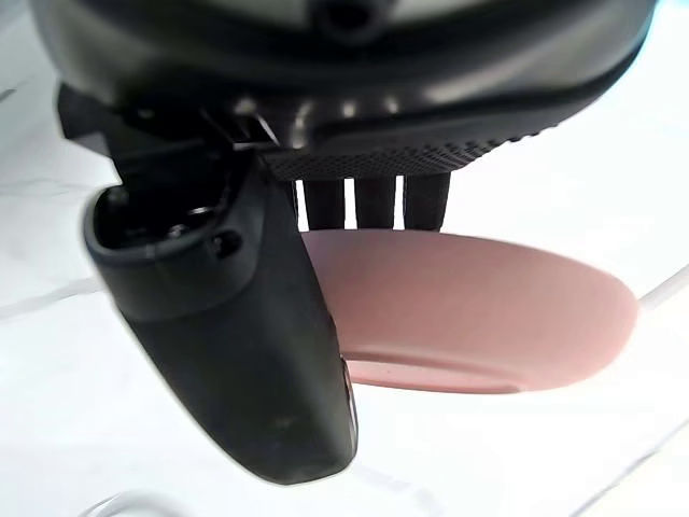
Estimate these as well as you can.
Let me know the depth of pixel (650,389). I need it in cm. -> 47cm
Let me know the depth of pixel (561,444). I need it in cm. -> 47cm
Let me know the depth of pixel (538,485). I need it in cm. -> 46cm
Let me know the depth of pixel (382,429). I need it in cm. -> 53cm
